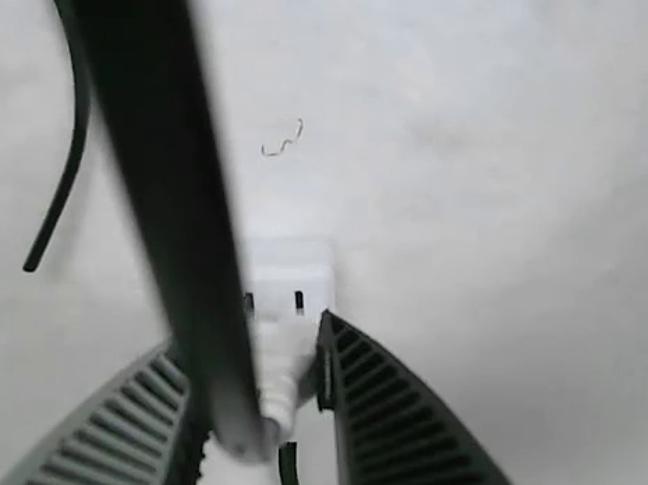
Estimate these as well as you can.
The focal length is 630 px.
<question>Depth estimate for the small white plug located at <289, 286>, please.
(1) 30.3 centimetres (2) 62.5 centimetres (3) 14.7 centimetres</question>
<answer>(3)</answer>
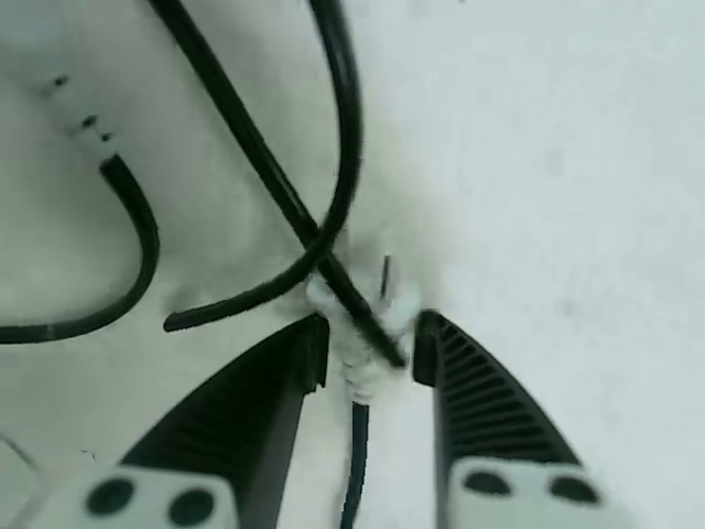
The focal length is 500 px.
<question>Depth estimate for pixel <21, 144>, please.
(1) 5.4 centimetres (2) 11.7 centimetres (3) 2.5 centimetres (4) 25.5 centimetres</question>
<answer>(2)</answer>
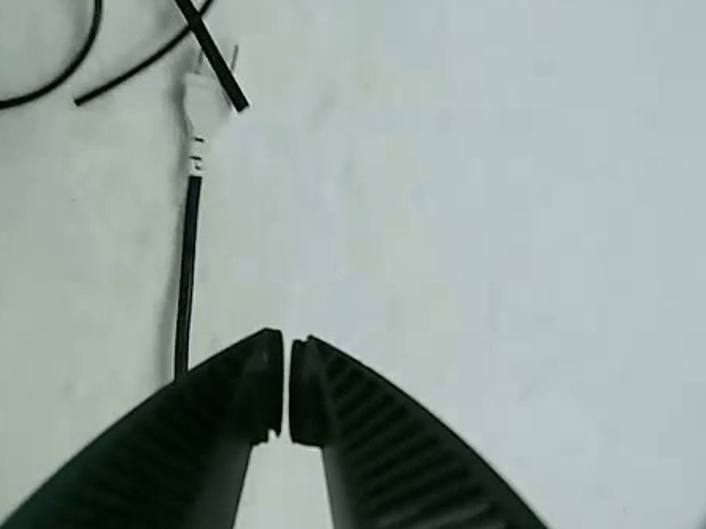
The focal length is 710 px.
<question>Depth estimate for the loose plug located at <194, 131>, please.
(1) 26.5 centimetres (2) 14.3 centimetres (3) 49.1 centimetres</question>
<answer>(1)</answer>
